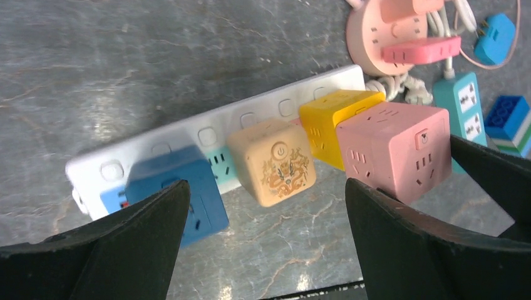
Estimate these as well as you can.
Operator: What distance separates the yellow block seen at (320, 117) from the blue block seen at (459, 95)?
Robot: 261 mm
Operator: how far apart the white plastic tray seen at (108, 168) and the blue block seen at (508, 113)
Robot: 568 mm
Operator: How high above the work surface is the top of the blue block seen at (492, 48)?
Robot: 16 mm
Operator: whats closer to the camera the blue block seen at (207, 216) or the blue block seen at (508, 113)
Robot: The blue block seen at (207, 216)
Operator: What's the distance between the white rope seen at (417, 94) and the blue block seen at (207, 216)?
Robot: 311 mm
